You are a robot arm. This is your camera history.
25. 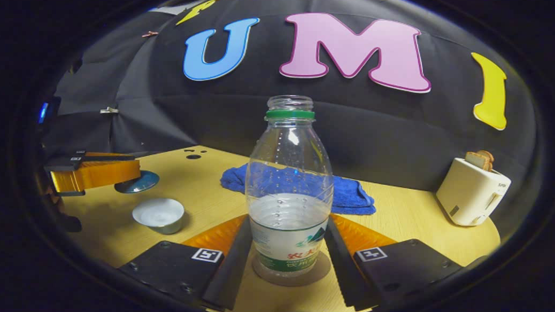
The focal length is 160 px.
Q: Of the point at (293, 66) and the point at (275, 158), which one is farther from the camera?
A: the point at (293, 66)
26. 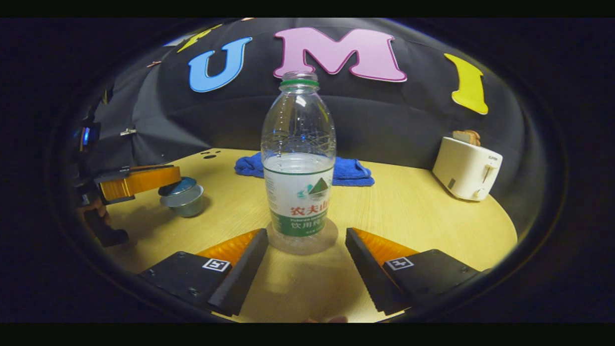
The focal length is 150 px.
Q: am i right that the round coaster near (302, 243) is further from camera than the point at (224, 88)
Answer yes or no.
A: no
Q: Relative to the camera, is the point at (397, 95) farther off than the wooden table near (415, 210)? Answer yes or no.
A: yes
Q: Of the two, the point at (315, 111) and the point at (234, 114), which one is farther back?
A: the point at (234, 114)
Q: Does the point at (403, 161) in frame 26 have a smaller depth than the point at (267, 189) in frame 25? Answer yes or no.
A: no
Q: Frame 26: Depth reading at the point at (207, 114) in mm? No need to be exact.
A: roughly 481 millimeters
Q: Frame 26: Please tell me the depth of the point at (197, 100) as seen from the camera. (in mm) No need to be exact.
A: roughly 409 millimeters
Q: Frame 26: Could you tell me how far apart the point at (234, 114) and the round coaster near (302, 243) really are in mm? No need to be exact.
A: roughly 610 millimeters
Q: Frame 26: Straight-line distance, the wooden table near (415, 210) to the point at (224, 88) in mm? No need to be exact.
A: roughly 765 millimeters
